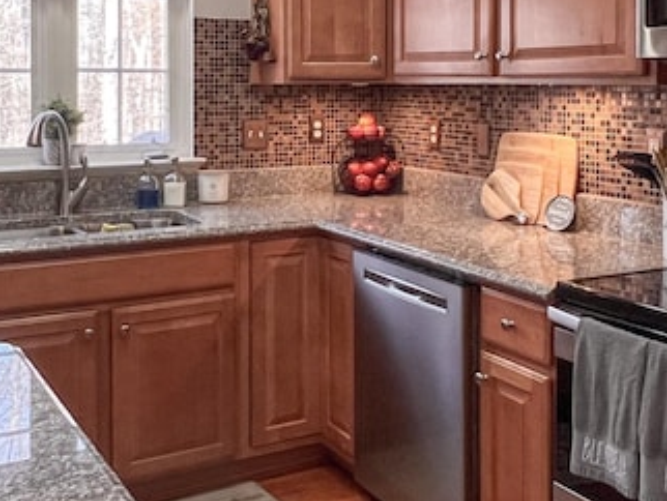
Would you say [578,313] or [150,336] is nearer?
[578,313]

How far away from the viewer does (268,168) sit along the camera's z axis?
12.6ft

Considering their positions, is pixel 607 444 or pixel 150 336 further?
pixel 150 336

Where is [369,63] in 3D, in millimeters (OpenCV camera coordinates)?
(130, -672, 3416)

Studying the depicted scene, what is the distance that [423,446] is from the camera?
8.89ft

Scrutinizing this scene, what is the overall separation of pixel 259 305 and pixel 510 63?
45.1 inches

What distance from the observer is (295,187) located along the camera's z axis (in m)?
3.88

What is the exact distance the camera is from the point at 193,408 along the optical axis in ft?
10.4

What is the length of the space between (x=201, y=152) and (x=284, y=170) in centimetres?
35

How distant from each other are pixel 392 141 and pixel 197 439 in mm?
1450

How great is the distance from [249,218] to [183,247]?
11.8 inches

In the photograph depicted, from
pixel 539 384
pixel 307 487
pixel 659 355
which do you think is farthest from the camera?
pixel 307 487

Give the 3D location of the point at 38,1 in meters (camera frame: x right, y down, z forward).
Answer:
(-1.04, -0.88, 3.41)

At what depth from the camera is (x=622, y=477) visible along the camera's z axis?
1926mm

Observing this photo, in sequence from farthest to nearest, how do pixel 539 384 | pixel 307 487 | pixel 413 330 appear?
pixel 307 487, pixel 413 330, pixel 539 384

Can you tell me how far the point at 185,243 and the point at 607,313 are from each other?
149cm

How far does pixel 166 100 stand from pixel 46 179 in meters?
0.55

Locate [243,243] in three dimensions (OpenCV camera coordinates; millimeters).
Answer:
(-291, -26, 3171)

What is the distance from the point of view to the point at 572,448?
2.07 meters

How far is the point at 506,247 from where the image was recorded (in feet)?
8.67

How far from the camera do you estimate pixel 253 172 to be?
3.80 m

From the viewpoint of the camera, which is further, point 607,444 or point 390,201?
point 390,201

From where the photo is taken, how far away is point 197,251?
10.2 feet
